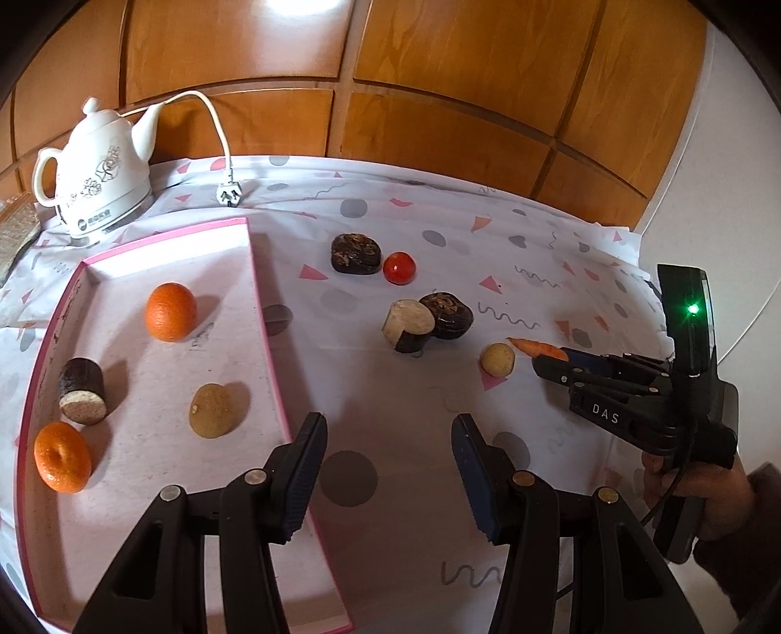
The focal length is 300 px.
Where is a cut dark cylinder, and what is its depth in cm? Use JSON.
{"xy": [408, 326], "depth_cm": 19.7}
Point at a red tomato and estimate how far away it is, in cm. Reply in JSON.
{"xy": [400, 267], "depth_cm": 24.9}
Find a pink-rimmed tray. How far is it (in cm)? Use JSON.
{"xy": [145, 447], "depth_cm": 11.8}
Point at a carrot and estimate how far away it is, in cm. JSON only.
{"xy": [532, 348], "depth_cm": 22.7}
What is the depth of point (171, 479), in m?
0.11
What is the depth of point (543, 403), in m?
0.20
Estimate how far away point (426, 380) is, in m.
0.20
